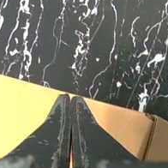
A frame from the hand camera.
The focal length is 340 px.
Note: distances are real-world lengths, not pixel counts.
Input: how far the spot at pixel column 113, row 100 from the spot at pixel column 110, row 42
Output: 8 cm.
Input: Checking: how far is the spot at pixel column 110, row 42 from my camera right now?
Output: 43 cm.
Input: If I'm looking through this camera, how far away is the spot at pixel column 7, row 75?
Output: 52 cm.
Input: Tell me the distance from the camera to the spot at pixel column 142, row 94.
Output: 38 cm.
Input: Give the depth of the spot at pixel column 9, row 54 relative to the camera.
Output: 53 cm.
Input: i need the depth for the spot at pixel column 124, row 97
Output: 39 cm.
